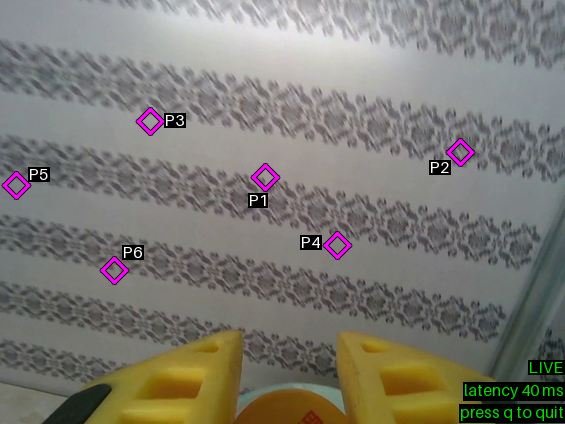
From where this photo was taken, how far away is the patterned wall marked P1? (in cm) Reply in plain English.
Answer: The camera sees the patterned wall marked P1 at a depth of 51.1 centimeters.
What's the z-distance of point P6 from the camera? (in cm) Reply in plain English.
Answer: The camera's distance to point P6 comes out to 59.1 centimeters.
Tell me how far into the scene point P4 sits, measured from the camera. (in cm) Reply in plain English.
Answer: The camera is separated from point P4 by 53.3 centimeters.
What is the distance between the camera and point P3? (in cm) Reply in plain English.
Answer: The depth at point P3 is 50.2 centimeters.
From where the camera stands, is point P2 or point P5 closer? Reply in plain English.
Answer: Between point P2 and point P5, the one closer to the camera is point P2.
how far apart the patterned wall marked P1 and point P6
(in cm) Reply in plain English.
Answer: The estimated distance from point P6 to the patterned wall marked P1 is 31.3 centimeters.
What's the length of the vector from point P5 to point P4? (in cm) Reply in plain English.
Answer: In the real scene, point P5 and point P4 are separated by 52.4 centimeters, point to point.
